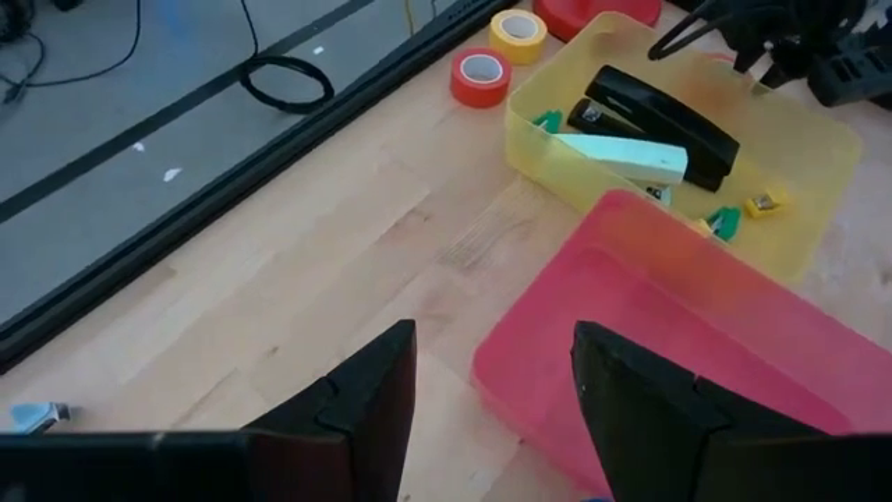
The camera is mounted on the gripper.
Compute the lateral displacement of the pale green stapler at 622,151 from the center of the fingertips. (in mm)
Just about 133 millimeters right.
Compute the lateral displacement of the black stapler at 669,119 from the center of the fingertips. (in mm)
Just about 181 millimeters right.
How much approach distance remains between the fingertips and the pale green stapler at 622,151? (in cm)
28.6 centimeters from the fingertips.
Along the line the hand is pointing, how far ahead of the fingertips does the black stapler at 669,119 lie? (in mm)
Looks like 313 millimeters.
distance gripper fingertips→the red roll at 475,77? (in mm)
I estimate 404 millimeters.
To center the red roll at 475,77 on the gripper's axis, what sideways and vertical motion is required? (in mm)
It's 15 millimeters right and 70 millimeters up.
